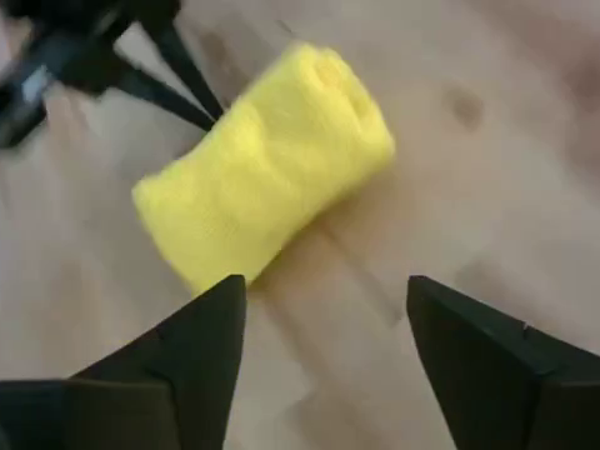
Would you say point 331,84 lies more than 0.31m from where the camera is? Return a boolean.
False

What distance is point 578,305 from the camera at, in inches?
5.5in

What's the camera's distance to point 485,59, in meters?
0.180m

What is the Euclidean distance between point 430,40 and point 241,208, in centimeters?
12.2cm

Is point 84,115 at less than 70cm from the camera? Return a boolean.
True

